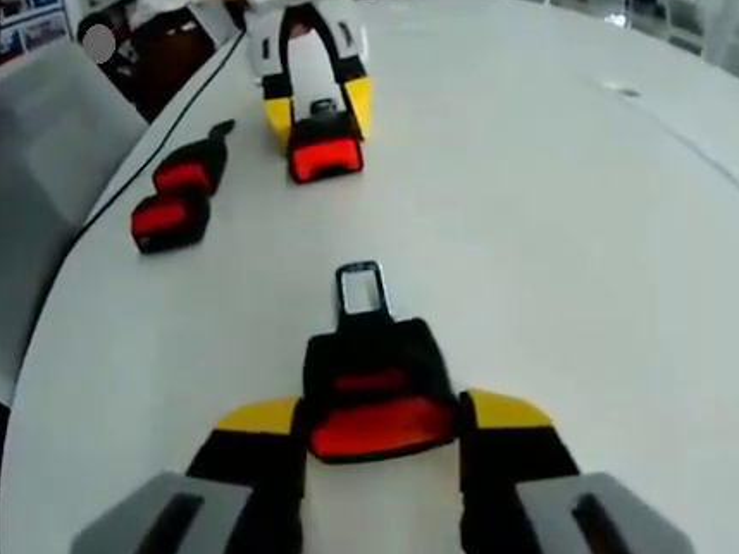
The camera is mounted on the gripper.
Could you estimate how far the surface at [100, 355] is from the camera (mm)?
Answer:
It's 163 mm away.
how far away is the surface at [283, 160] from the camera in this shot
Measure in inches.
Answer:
Looks like 10.9 in.
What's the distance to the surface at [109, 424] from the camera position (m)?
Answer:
The camera is 0.135 m from the surface at [109, 424].
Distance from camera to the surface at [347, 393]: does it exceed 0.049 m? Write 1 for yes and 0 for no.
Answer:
1
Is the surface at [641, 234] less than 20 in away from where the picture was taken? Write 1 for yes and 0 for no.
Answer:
1
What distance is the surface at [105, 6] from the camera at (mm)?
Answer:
I'd estimate 1369 mm.
